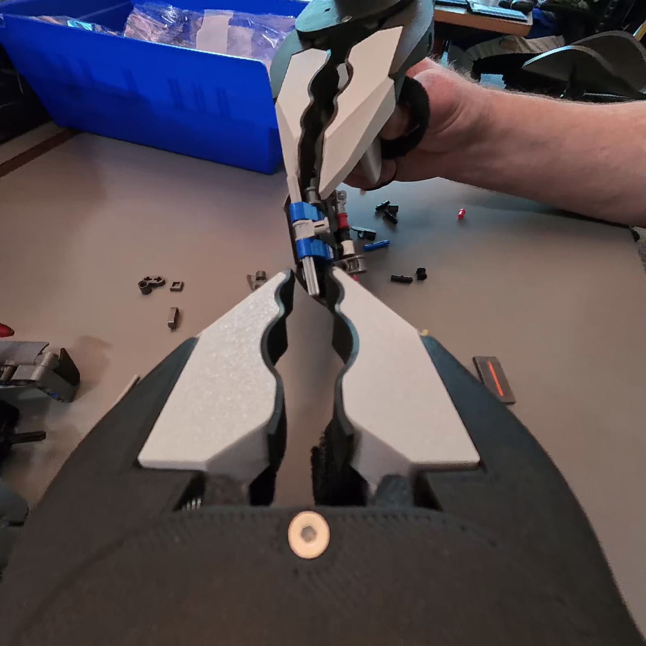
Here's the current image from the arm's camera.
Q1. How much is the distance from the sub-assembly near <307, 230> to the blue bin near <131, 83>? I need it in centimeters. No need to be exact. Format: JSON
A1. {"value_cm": 29}

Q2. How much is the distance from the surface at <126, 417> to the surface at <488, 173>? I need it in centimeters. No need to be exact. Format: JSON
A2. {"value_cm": 32}

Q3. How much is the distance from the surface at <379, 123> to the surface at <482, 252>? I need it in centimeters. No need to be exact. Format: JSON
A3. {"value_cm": 18}

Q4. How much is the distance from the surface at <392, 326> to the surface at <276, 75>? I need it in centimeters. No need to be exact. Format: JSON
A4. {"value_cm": 17}

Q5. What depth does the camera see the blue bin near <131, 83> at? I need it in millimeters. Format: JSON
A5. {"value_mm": 283}

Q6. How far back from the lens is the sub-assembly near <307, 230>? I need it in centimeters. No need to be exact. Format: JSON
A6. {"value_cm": 14}

